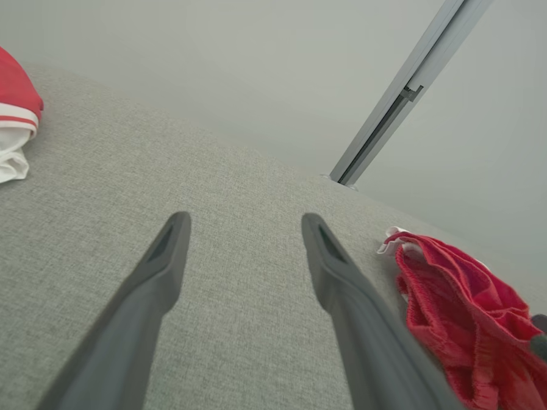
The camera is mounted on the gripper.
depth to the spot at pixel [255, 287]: 8.3 inches.
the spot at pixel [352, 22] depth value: 22.1 inches.
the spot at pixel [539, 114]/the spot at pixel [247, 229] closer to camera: The spot at pixel [247, 229].
